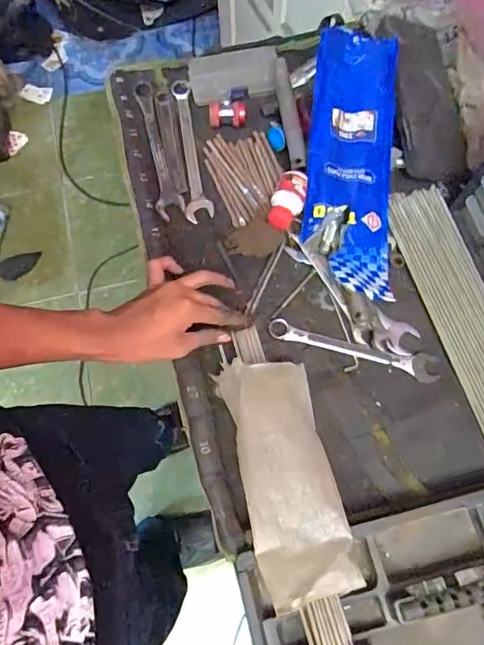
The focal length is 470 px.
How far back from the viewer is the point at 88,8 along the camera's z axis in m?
1.573

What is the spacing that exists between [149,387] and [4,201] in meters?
0.750

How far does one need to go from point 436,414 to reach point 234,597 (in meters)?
0.932

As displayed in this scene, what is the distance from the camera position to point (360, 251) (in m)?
0.562

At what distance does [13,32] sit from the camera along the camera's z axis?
152.4 centimetres

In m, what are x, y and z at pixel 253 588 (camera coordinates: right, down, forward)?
(0.012, 0.268, 0.470)

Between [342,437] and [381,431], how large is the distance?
0.140 ft

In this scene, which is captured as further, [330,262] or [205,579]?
[205,579]

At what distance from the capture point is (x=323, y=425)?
515mm

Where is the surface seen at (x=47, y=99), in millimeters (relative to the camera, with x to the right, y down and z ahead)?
(-659, -753, 1580)

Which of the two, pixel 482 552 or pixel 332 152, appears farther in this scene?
pixel 332 152

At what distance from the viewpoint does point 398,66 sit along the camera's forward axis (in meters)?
0.586

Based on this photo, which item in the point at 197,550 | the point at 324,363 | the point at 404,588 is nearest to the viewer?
the point at 404,588

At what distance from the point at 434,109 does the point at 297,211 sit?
0.234m

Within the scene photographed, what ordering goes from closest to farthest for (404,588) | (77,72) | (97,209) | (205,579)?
1. (404,588)
2. (205,579)
3. (97,209)
4. (77,72)

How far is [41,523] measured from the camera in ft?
0.993

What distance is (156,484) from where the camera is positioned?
1241 mm

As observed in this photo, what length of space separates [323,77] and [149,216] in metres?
0.279

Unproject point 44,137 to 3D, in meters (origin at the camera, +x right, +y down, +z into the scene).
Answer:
(-0.650, -0.608, 1.539)

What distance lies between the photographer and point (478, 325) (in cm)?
55.7

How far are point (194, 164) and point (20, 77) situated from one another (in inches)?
53.62

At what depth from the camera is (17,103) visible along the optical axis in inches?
61.42

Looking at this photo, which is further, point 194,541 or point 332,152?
point 194,541
